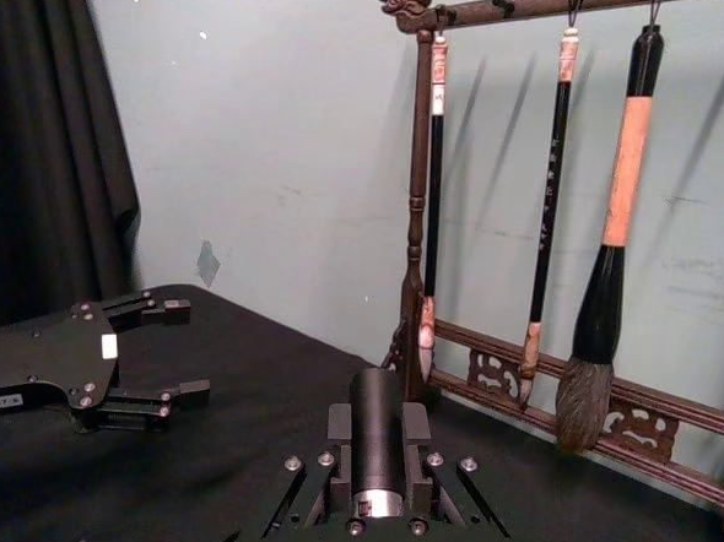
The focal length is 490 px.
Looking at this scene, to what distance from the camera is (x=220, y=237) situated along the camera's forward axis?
0.717m

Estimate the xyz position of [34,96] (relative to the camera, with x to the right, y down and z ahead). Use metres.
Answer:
(-0.548, -0.294, 0.791)

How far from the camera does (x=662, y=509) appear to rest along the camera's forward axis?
34.5cm

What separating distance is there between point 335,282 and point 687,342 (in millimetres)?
345

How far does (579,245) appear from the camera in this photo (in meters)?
0.362

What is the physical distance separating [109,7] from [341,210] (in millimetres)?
600

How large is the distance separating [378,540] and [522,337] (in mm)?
340

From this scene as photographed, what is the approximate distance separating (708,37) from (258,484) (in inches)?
16.55

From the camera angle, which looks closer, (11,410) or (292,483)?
(292,483)

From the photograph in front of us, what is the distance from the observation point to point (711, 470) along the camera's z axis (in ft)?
1.085

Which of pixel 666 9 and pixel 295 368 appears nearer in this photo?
pixel 666 9

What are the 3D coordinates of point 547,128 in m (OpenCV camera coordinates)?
(0.138, -0.106, 0.359)

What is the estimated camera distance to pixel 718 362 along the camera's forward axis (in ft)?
1.051

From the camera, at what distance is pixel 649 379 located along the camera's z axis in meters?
0.351

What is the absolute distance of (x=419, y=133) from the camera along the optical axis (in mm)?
351

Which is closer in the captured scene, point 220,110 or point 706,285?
point 706,285

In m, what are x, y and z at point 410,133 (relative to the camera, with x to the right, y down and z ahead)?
(0.045, -0.128, 0.446)

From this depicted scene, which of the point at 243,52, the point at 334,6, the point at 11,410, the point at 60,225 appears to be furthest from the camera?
the point at 60,225

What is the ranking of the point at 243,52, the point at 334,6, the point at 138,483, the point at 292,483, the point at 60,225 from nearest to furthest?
the point at 292,483, the point at 138,483, the point at 334,6, the point at 243,52, the point at 60,225

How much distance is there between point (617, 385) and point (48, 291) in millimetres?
968

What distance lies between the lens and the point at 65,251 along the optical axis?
867mm

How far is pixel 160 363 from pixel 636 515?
1.557 feet

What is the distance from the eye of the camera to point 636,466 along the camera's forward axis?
311 mm
